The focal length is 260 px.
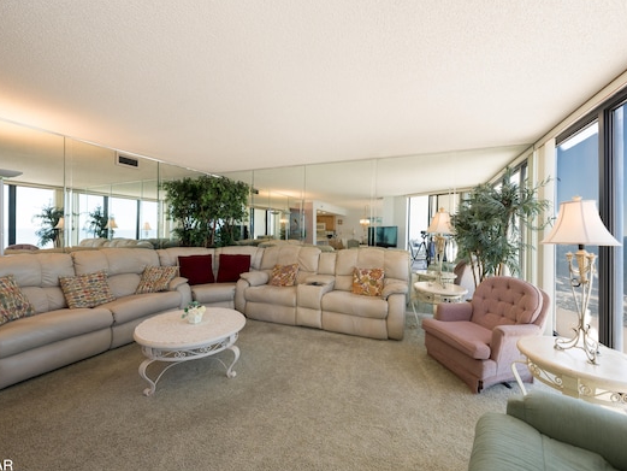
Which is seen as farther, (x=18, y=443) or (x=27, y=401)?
(x=27, y=401)

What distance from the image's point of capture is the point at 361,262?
160 inches

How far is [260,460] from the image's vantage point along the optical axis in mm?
1525

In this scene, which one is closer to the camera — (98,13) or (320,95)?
(98,13)

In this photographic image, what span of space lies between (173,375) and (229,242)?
130 inches

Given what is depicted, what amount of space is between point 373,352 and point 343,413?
1.09 m

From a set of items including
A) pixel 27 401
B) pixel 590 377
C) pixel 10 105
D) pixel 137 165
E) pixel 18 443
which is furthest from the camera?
pixel 137 165

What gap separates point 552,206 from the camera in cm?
329

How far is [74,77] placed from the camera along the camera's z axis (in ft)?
7.02

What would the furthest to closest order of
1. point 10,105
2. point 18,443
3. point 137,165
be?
point 137,165 → point 10,105 → point 18,443

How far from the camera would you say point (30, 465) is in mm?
1468

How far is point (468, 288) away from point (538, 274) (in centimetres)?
88

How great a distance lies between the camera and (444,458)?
1.57m

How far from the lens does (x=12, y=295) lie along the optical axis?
246cm

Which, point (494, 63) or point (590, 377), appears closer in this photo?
point (590, 377)

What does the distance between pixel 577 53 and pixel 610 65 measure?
39 cm

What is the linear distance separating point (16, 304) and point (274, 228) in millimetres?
3762

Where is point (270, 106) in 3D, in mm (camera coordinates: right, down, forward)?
(-441, -1305, 2634)

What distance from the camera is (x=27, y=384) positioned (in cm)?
221

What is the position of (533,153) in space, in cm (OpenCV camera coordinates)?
(304, -114, 364)

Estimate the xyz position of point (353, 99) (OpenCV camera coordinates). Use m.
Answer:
(0.37, -1.29, 2.47)

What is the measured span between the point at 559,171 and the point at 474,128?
126cm

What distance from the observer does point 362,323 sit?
3.33 m
